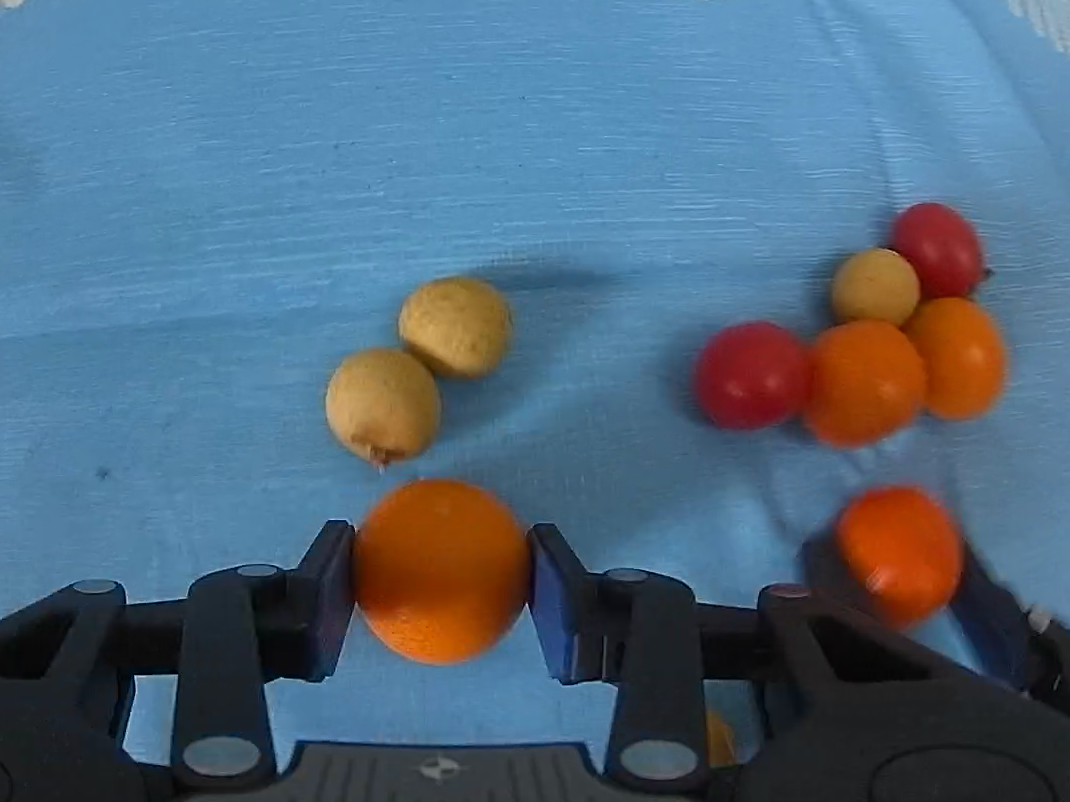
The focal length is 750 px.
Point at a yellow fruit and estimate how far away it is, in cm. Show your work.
Location: (385, 407)
Opposite edges: (364, 351), (401, 460)
Size in pixels = sqrt((401 - 364)^2 + (460 - 351)^2) = 115 px
Physical size: about 2.5 cm
Depth = focal length * physical size / size in pixels = 750 * 2.5 / 115 = 16.3 cm
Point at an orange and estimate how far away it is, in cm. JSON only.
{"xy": [441, 556], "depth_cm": 12.5}
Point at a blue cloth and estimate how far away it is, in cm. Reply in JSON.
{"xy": [91, 91], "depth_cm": 19.5}
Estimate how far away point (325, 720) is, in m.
0.155
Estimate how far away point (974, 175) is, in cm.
21.1
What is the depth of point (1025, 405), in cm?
18.9
